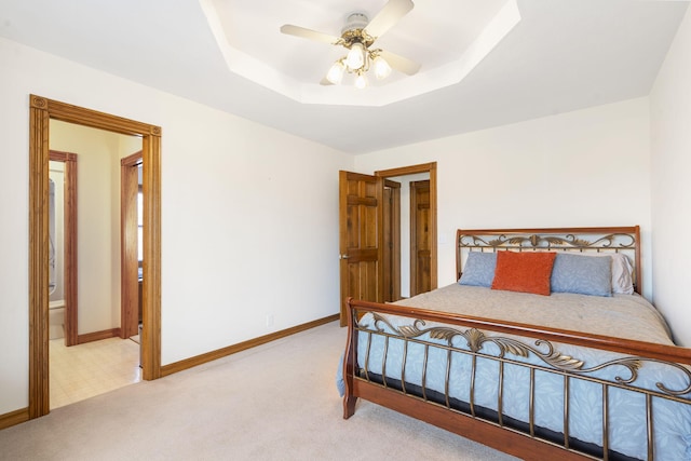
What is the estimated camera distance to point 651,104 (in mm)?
2752

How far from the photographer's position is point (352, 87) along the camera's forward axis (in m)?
3.02

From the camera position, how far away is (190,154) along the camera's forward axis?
2.95 meters

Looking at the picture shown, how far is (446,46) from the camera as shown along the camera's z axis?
237cm

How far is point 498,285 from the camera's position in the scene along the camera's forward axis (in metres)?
2.94

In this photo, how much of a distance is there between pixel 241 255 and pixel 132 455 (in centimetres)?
186

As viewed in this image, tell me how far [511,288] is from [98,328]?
4370mm

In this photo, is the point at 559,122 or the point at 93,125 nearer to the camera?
the point at 93,125

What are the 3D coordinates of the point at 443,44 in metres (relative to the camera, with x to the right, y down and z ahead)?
(0.70, -1.33, 2.34)

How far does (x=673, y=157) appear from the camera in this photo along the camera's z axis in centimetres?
210

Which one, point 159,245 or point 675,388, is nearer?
point 675,388

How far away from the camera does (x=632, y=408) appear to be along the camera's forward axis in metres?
1.27

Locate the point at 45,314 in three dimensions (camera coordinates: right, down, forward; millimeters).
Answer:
(-1973, 554, 2156)

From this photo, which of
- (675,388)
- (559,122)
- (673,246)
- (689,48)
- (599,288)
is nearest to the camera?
(675,388)

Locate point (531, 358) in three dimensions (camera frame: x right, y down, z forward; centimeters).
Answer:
(85, 58, 149)

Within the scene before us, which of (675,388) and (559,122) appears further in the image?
(559,122)

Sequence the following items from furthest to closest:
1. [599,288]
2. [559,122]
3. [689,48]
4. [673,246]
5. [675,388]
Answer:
[559,122] > [599,288] > [673,246] > [689,48] > [675,388]

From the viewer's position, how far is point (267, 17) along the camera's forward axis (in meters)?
2.04

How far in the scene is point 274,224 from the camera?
371cm

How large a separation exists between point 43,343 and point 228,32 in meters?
2.37

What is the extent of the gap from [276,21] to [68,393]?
3059 mm

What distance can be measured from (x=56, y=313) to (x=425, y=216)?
201 inches

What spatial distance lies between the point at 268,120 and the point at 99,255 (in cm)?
247
